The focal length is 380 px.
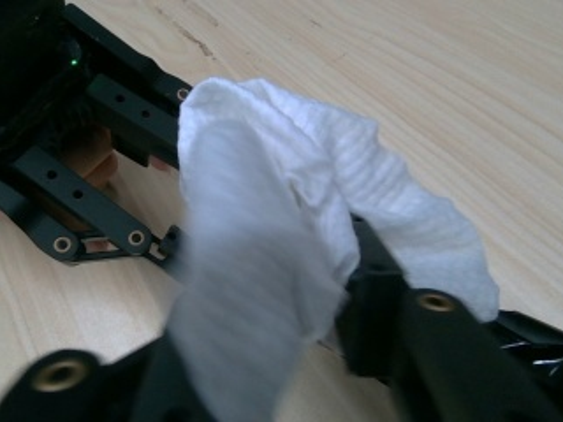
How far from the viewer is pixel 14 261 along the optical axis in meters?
0.196

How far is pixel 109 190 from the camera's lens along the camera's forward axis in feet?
0.712

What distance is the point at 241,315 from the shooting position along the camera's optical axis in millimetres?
63

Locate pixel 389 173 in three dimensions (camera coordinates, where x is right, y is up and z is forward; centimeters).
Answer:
(2.6, 0.9, 9.5)

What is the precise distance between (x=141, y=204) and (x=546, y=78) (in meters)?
0.257

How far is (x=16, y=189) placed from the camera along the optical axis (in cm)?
11.8

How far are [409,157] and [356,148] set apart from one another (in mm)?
138

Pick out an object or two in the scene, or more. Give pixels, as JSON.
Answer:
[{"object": "white wipe", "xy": [282, 218]}]

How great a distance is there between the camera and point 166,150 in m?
0.138

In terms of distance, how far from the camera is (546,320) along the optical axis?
169 millimetres

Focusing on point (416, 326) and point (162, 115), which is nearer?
point (416, 326)

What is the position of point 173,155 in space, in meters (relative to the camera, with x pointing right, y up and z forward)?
(-0.040, 0.021, 0.139)

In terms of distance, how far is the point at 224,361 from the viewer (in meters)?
0.056

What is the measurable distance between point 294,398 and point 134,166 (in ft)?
0.514

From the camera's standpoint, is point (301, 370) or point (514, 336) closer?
point (514, 336)

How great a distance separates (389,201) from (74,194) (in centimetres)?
9.6

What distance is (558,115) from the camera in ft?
0.750
